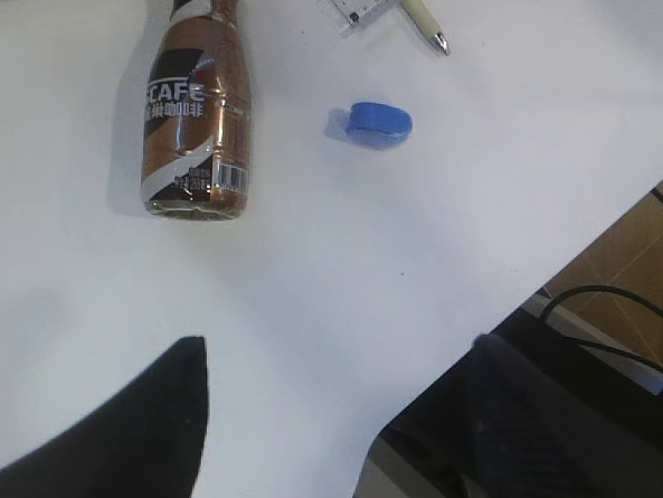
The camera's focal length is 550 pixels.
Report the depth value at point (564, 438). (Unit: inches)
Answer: The camera is 3.2 in from point (564, 438).
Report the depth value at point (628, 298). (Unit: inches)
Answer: The camera is 47.7 in from point (628, 298).
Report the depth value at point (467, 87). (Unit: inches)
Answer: The camera is 15.1 in from point (467, 87).
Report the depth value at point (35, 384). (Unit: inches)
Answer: The camera is 12.7 in from point (35, 384).
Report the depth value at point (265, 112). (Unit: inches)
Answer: The camera is 14.0 in from point (265, 112).
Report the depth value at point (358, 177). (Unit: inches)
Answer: The camera is 14.4 in from point (358, 177).
